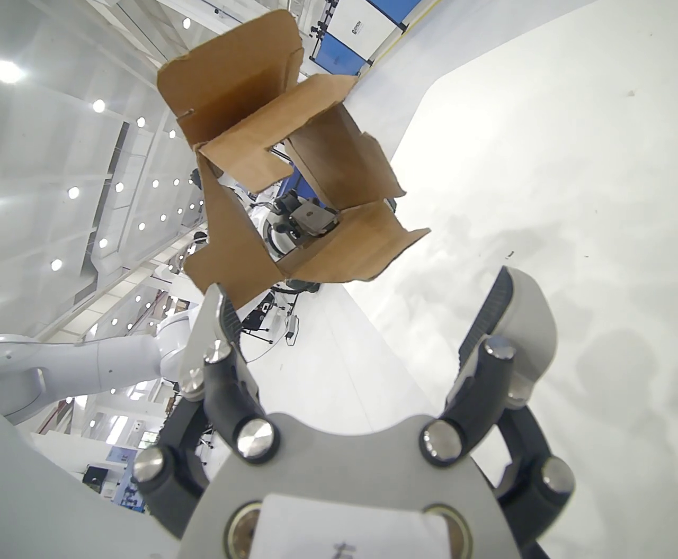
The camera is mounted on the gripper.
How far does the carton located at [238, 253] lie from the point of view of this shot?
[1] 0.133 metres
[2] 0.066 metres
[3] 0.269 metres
1
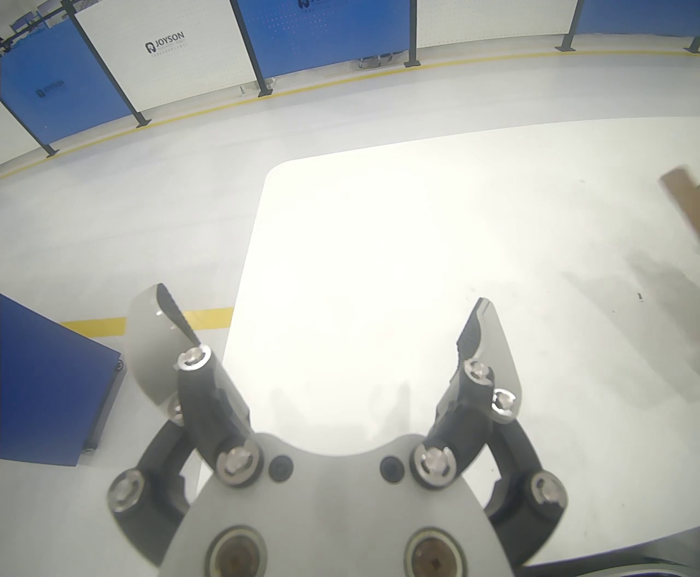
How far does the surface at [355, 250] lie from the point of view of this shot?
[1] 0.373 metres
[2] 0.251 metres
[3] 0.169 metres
1
